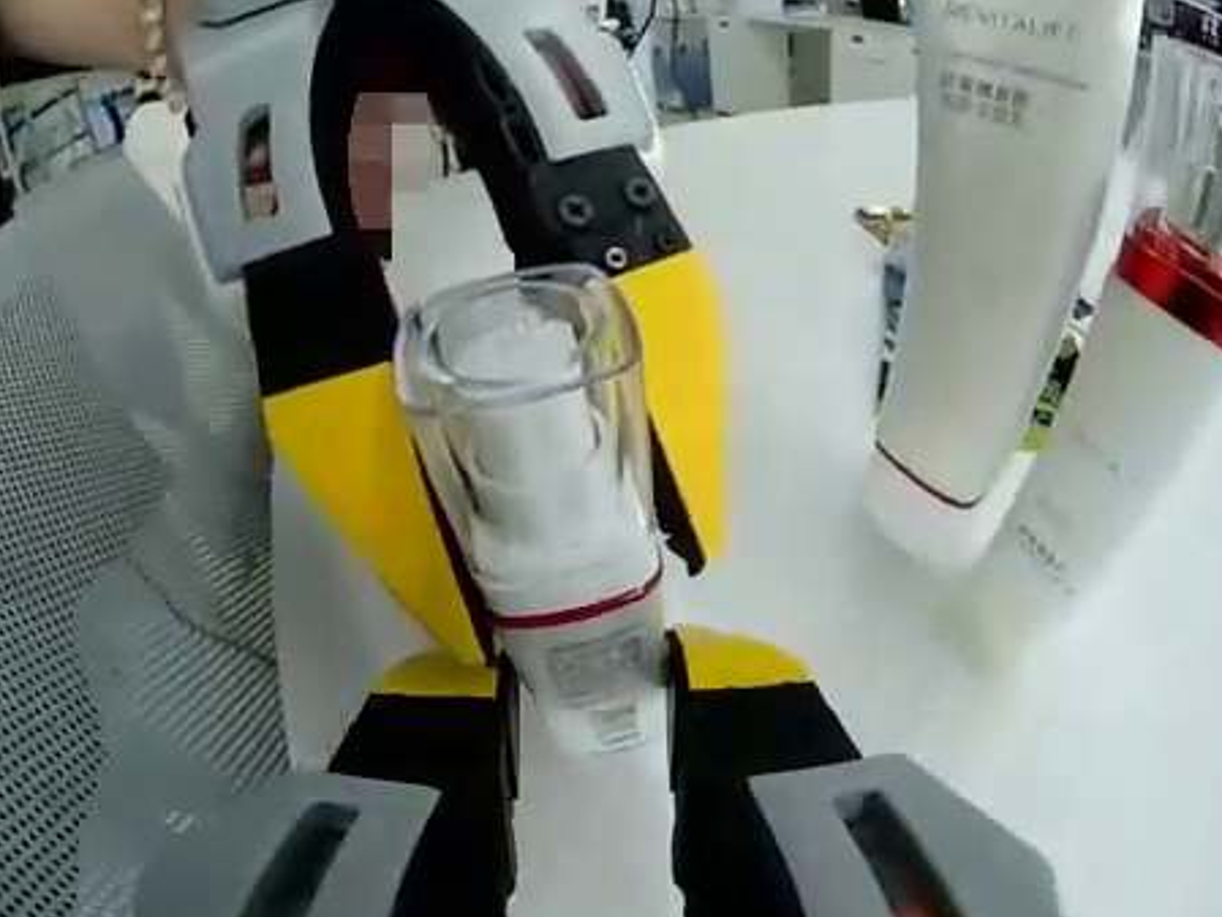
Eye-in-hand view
Judging by the image, how wide do you think the small bottle at (521, 368) is? In millimetres, please.
Answer: About 28mm.
Seen from the camera, which is farther off, the small bottle at (521, 368) or the tube at (1016, 180)?
Answer: The tube.
